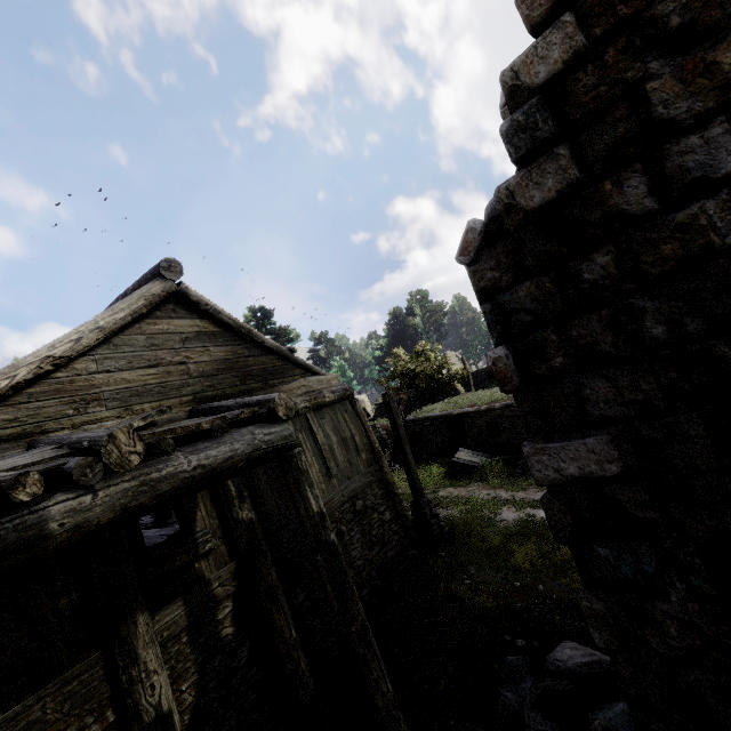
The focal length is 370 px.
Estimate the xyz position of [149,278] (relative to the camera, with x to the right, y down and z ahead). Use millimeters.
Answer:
(-4199, -1695, 7090)

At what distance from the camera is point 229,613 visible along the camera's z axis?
6.08 m

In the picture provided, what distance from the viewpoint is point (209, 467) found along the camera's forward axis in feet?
14.5

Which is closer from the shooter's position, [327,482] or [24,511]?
[24,511]

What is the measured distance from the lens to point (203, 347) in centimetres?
748

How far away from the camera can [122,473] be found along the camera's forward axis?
149 inches

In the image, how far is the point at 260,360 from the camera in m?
8.61

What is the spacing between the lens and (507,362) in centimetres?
309

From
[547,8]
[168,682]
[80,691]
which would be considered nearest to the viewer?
[547,8]

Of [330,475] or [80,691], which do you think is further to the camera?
[330,475]

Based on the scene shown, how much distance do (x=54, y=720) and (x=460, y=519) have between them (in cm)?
1049

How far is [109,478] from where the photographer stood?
12.1 ft

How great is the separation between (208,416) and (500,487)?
40.1 ft

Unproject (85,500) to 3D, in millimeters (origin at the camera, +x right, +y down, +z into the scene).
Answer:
(-2604, 1257, 3395)

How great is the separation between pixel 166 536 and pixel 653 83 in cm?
1169

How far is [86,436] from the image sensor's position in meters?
4.01

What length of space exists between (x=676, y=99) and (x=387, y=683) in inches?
277

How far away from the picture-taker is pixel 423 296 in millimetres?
51156

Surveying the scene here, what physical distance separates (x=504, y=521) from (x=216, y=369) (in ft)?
31.4

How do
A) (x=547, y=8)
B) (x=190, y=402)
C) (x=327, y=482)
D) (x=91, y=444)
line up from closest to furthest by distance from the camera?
(x=547, y=8), (x=91, y=444), (x=190, y=402), (x=327, y=482)

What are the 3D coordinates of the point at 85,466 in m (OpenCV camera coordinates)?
(-2.66, 0.96, 3.46)

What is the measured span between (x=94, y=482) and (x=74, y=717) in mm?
3279
